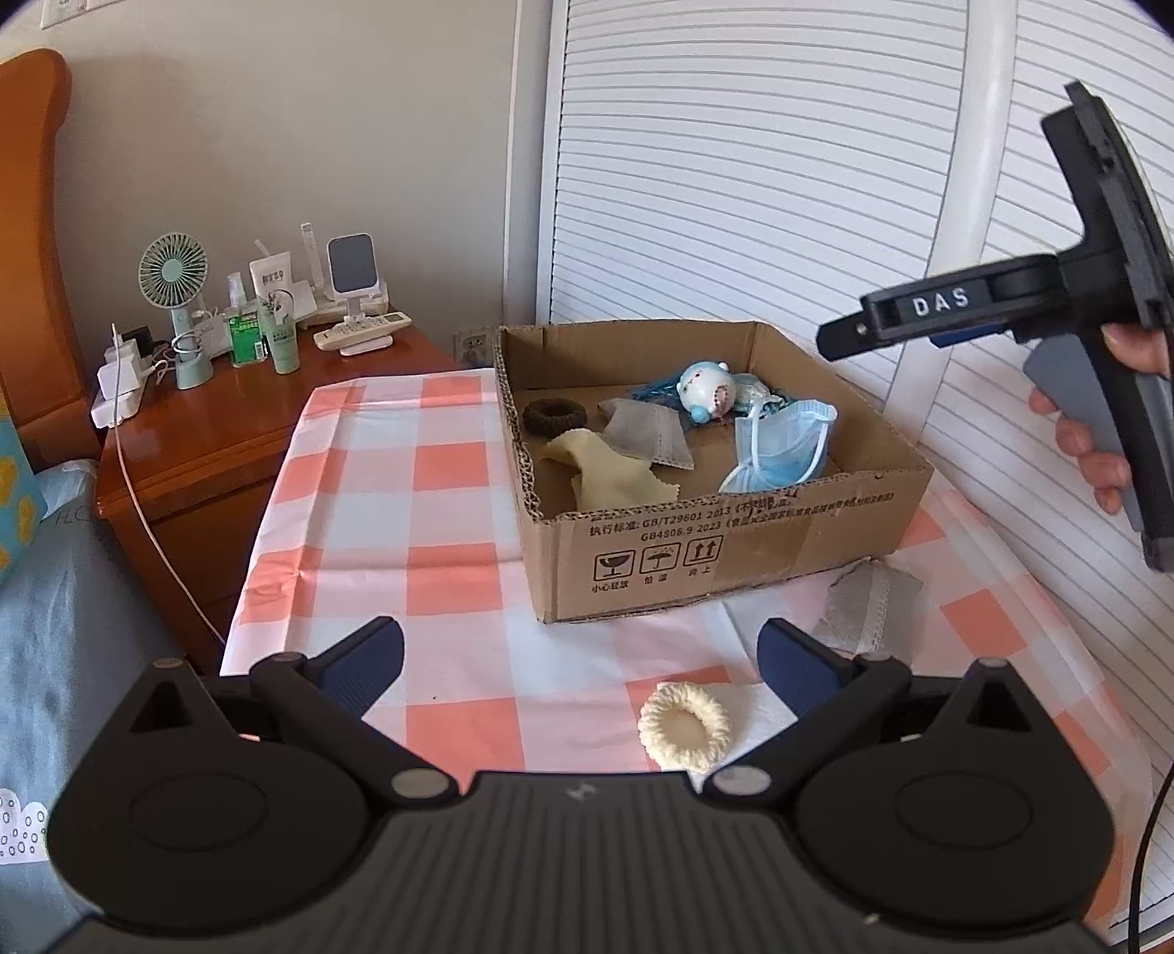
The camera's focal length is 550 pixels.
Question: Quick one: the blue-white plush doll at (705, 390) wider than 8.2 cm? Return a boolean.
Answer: False

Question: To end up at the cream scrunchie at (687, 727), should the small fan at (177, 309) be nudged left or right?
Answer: Right.

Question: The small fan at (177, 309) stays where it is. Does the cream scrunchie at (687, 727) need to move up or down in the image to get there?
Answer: Up.

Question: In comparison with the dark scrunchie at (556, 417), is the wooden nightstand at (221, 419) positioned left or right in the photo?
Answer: Left.

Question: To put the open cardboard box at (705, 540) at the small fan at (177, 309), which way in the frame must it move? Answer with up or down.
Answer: Up.

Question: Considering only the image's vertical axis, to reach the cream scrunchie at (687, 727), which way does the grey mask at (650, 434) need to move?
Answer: Down.

